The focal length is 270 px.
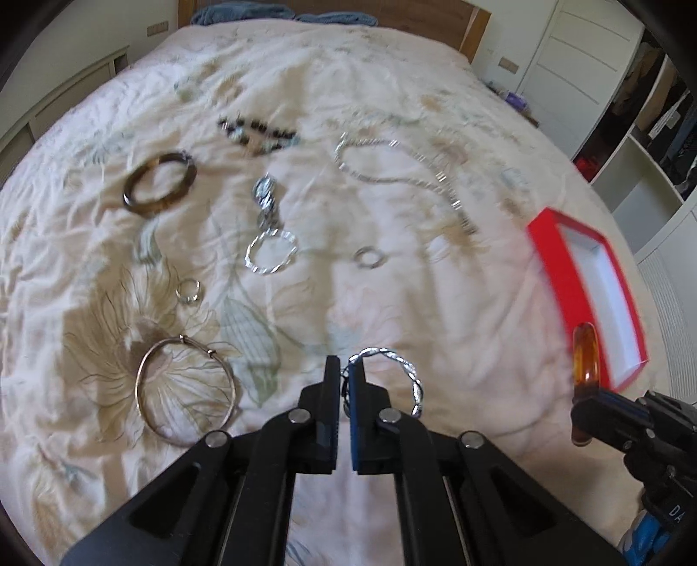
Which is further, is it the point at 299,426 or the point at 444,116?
the point at 444,116

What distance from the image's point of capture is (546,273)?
22.6 cm

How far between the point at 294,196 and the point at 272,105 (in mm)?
165

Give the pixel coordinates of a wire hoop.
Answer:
(187, 392)

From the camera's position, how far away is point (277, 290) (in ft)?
0.554

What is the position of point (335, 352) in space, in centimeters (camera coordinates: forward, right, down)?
(15.8, -0.6, 3.5)

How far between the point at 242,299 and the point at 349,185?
14.3 centimetres

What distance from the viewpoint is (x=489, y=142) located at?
356mm

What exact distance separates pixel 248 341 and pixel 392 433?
10.6 cm

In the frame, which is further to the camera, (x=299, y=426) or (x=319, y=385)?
(x=319, y=385)

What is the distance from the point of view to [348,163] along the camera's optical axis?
24.9cm

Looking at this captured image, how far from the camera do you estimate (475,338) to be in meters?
0.181

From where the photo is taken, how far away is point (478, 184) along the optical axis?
27.0cm

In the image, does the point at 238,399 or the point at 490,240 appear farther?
the point at 490,240

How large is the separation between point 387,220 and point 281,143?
5.65 inches

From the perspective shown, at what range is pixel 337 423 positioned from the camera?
79 mm

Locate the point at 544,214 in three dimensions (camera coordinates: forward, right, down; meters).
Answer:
(0.214, 0.209, -0.083)

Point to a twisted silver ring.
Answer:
[400, 375]

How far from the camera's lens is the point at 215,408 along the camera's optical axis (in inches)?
5.03
